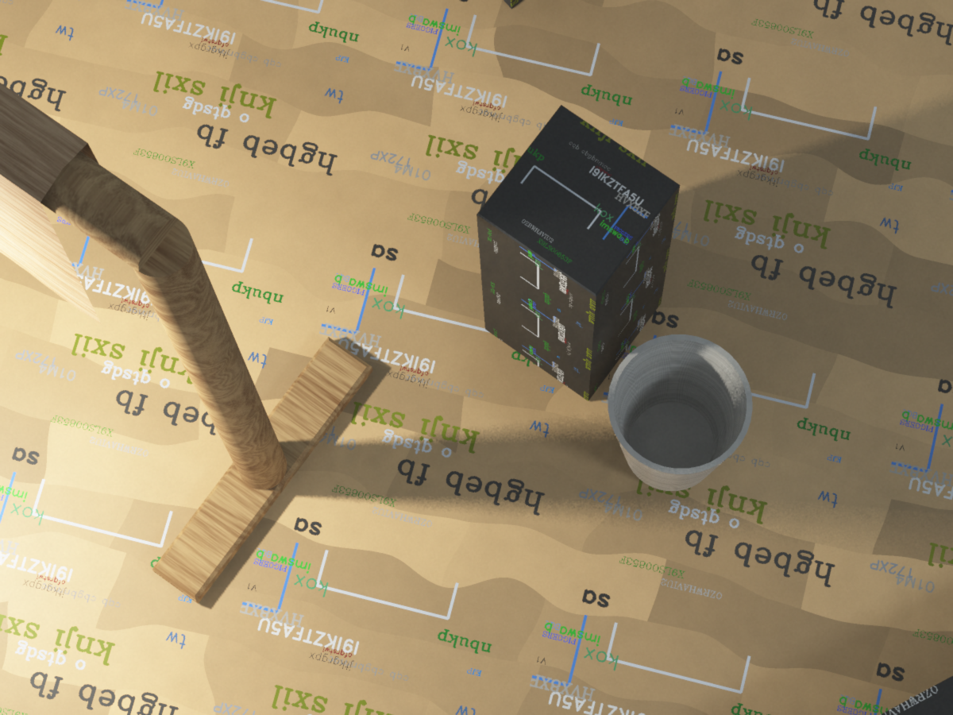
Prompt: Depth reading at the spot at pixel x=67, y=543?
Response: approx. 1.37 meters

Prompt: Depth estimate for the cup at x=678, y=409, please.
Response: approx. 1.38 meters

Prompt: Which one is closer to the lens, the spot at pixel x=557, y=418 or the box at x=575, y=251, in this image?
Response: the box at x=575, y=251

